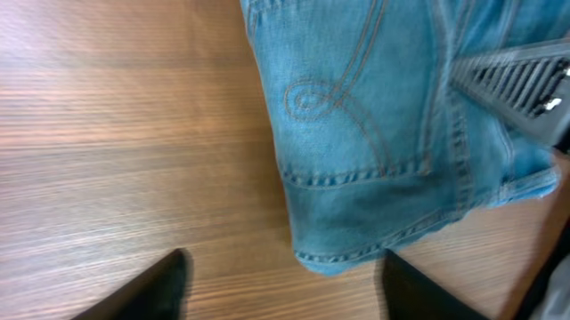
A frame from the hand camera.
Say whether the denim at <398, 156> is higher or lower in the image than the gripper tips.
higher
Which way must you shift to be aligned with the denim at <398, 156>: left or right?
right
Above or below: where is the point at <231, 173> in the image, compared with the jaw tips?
above
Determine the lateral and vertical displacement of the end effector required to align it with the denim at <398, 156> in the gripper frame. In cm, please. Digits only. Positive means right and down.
[9.4, 3.0]
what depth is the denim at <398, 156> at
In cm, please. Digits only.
23.9
